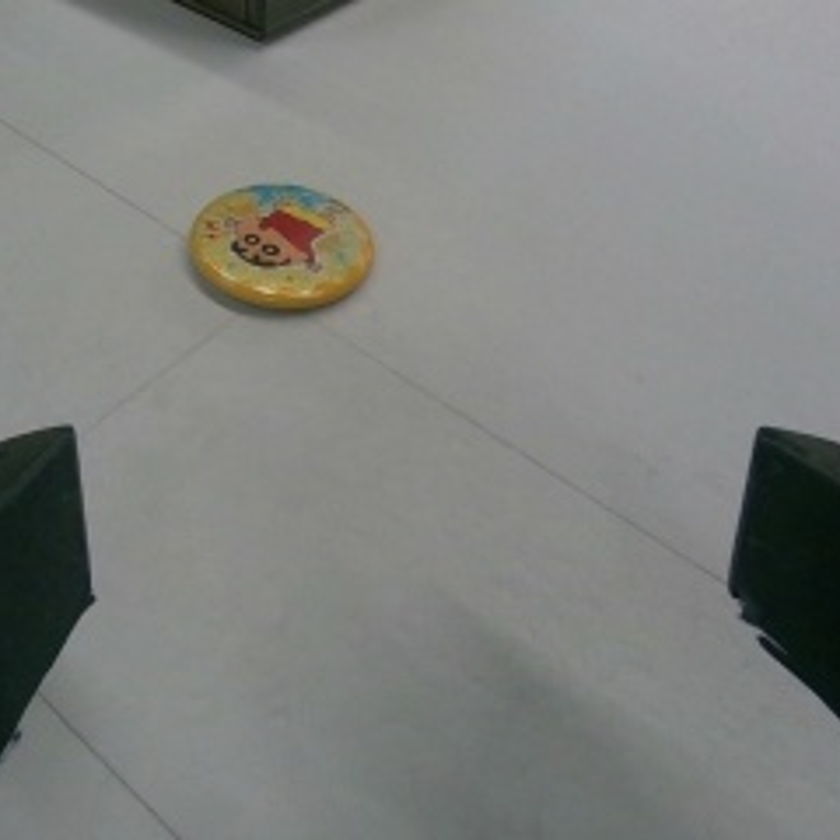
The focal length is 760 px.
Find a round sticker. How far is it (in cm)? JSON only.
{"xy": [281, 239], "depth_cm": 18.0}
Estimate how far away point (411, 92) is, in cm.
23.4
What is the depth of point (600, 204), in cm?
20.7
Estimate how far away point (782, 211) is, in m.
0.212
